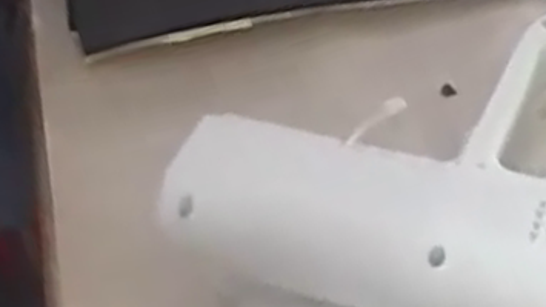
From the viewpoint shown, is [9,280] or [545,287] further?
[9,280]

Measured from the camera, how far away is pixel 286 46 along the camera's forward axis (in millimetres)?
718

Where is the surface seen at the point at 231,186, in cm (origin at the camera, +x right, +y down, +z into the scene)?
(-1.7, 1.3, 47.4)

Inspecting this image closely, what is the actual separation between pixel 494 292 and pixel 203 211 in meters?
0.119

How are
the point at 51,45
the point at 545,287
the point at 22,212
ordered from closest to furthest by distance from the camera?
the point at 545,287 → the point at 51,45 → the point at 22,212

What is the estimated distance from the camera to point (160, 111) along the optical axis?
0.710 m

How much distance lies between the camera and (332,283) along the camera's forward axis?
1.582 feet

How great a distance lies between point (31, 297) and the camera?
4.671 feet

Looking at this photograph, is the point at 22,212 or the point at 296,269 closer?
the point at 296,269

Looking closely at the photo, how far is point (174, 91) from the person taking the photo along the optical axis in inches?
27.86

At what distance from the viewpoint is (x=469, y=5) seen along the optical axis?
747 millimetres

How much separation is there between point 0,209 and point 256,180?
1.637ft

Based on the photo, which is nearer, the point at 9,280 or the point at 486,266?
the point at 486,266

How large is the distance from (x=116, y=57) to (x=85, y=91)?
2.9 centimetres

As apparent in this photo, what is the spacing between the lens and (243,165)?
47.9 cm

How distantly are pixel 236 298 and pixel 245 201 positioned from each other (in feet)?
0.176

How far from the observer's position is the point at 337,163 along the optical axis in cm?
49.4

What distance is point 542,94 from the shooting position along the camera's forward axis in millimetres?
569

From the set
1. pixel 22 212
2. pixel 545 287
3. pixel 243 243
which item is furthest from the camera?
pixel 22 212

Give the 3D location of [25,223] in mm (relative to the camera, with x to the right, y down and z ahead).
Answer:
(-193, 54, 931)

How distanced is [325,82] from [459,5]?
108 millimetres

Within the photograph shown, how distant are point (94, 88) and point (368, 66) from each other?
0.166m

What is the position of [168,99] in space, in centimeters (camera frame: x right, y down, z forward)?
(-6.2, -3.3, 70.8)
